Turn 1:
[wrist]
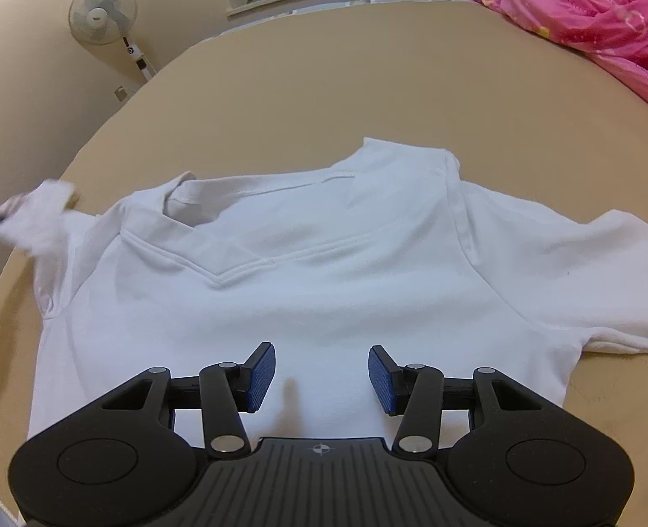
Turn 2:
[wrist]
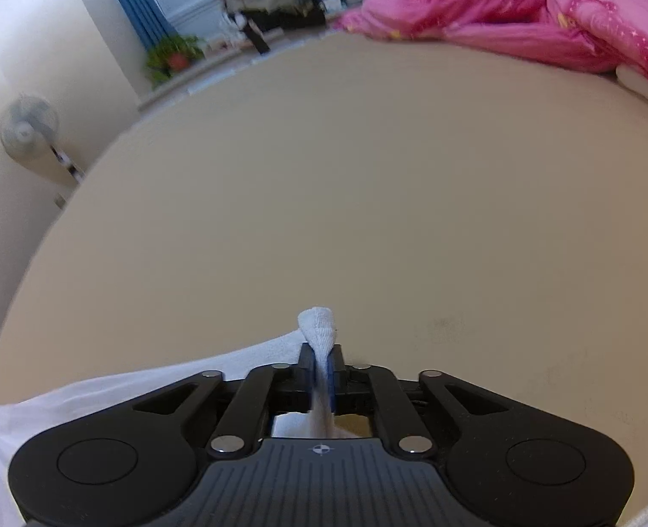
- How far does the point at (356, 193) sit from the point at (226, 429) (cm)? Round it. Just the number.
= 29
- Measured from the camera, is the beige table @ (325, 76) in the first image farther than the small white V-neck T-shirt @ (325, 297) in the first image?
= Yep
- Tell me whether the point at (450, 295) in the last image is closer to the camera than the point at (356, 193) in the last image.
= Yep
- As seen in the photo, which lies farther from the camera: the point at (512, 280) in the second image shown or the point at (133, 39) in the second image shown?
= point at (133, 39) in the second image shown
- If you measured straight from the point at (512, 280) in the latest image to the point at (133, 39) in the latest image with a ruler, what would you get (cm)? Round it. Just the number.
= 266
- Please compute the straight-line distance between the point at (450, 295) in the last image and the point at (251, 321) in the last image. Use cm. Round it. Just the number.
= 16
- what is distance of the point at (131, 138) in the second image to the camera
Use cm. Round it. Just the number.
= 106
